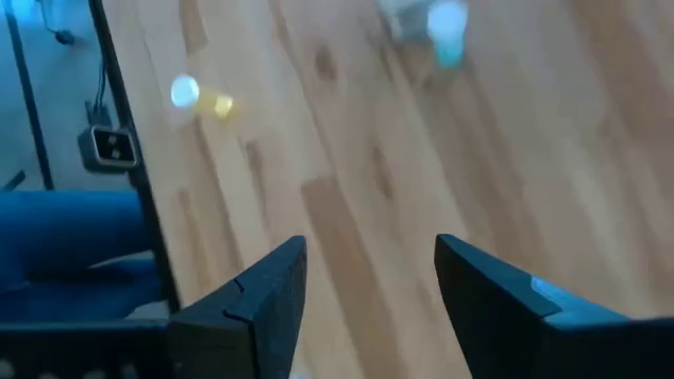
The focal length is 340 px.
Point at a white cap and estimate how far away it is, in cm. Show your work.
Pixel: (185, 85)
Endpoints: (185, 75), (185, 106)
Size in pixels = 106 − 75 = 31 px
Actual size ≈ 2.9 cm
Distance from the camera = focal length × actual size ÷ size in pixels = 340 × 2.9 ÷ 31 = 31.8 cm
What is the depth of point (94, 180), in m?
1.532
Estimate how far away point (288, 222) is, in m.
0.341
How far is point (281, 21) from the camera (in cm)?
34.8
